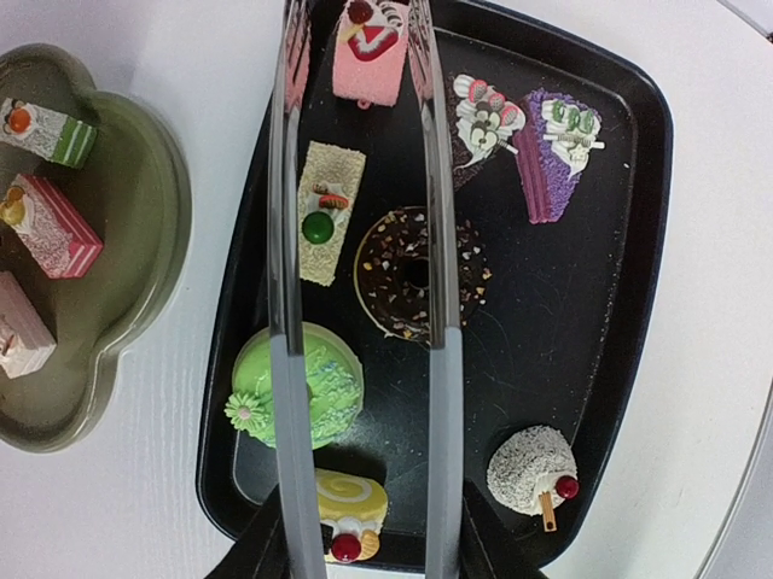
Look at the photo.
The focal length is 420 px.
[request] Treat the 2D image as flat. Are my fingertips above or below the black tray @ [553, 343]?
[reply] below
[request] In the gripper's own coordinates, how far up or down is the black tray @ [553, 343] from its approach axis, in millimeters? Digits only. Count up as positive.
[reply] -45
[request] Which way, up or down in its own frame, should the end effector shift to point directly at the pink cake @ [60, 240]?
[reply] up
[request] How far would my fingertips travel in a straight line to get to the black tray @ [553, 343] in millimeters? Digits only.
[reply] 179
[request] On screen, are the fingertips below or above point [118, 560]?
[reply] above
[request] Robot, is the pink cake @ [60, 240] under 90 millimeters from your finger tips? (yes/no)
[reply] no
